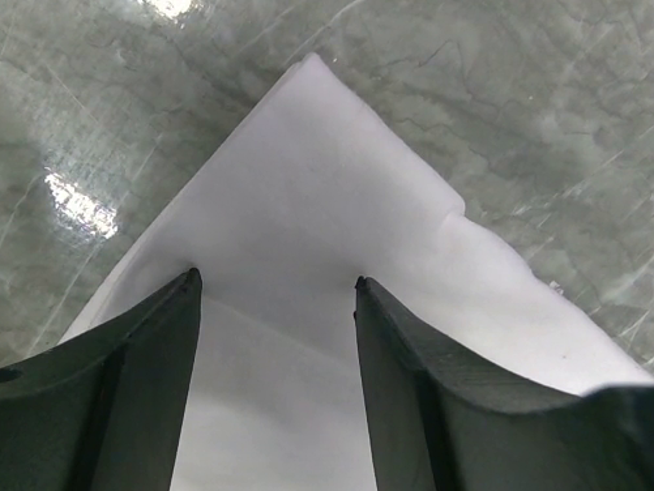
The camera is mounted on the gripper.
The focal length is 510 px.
Question: Report the depth difference of pixel column 508, row 30 with respect to pixel column 46, row 445. Measure in millimetres. Number only.
Answer: 90

Question: Report the depth difference of pixel column 175, row 95 with respect to pixel column 415, row 485. Measure in millimetres. Number only.
Answer: 57

Question: Report the depth difference of pixel column 247, row 95 with respect to pixel column 119, row 432. Measure in millimetres. Number only.
Answer: 56

